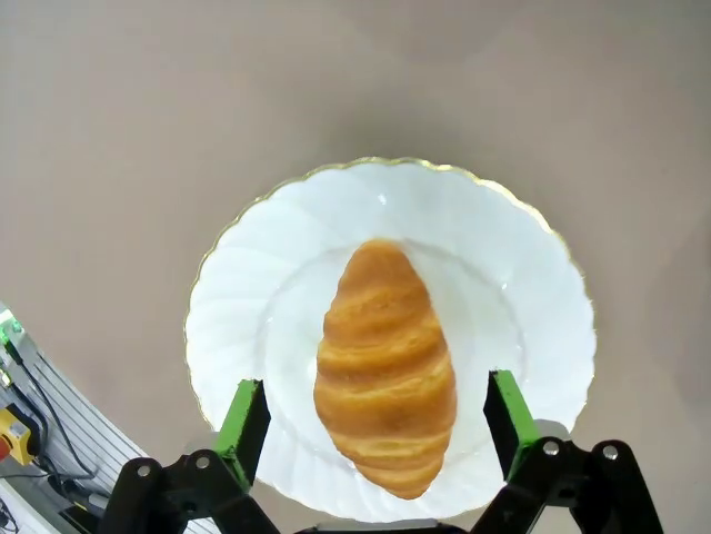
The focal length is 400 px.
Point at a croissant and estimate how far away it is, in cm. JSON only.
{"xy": [383, 389], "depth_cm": 16.7}
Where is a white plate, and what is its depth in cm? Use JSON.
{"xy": [502, 278], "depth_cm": 18.1}
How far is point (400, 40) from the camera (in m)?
0.164
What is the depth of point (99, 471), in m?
0.498
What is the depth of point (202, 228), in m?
0.203
